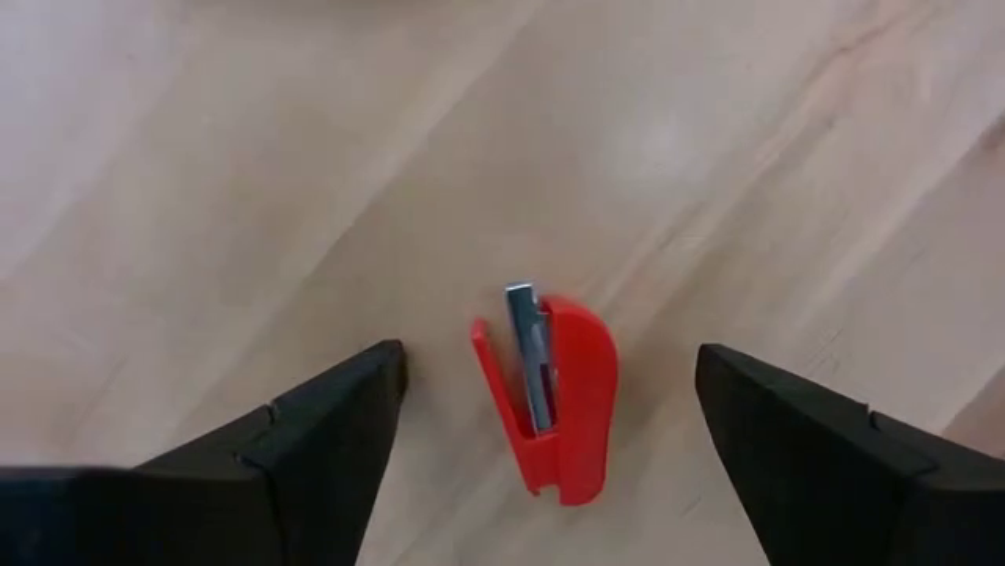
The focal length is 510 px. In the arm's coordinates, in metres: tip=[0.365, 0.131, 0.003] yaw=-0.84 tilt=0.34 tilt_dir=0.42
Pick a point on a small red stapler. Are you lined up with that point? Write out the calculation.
Small red stapler: at (548, 392)
Where the gripper would land: (552, 376)
Gap right in the image ≈ -0.004 m
Gap up in the image ≈ 0.001 m
Image right, in the arm's axes = (cos(yaw), sin(yaw)) = (cos(-0.84), sin(-0.84)) = (0.667, -0.745)
Image up, in the arm's axes = (-sin(yaw), cos(yaw)) = (0.745, 0.667)
Move = gap right · image right + gap up · image up = -0.004 · (0.667, -0.745) + 0.001 · (0.745, 0.667) = (-0.002, 0.004) m
Goal = tip + move = (0.365, 0.131) + (-0.002, 0.004) = (0.363, 0.135) m
Distance to move = √((-0.002)² + 0.004²) = 0.004 m
Lined up (within 0.02 m)? 0.004 < 0.02, so yes
